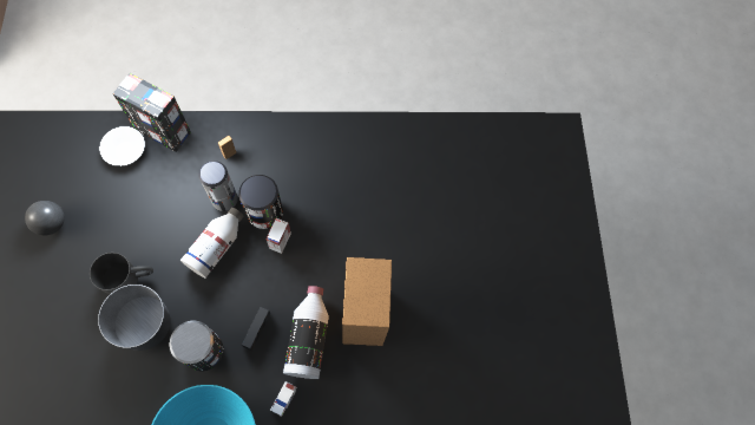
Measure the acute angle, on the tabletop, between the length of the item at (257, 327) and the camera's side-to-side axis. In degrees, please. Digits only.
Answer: 68
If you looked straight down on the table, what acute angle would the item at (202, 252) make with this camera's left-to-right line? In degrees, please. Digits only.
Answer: 58
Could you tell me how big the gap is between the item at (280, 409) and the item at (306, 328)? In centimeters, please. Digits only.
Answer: 1.3
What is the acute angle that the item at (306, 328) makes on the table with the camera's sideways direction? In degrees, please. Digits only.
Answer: 83
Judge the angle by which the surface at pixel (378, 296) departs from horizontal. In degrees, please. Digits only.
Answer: 0
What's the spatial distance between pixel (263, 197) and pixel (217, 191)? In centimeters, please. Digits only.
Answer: 8.9
